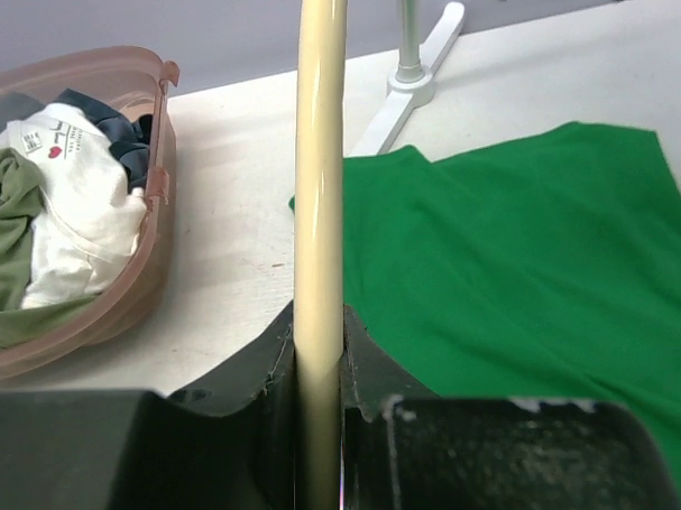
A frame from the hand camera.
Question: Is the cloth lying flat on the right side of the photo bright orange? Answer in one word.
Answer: No

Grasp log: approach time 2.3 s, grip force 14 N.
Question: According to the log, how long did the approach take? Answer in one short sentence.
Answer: The approach took 2.3 s.

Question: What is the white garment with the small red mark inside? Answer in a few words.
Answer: A pinkish translucent plastic basket

Question: Quick one: depth of the basket @ (162, 156), in mm? Number only.
Answer: 433

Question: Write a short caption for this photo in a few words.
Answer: Gripper above a table with laundry

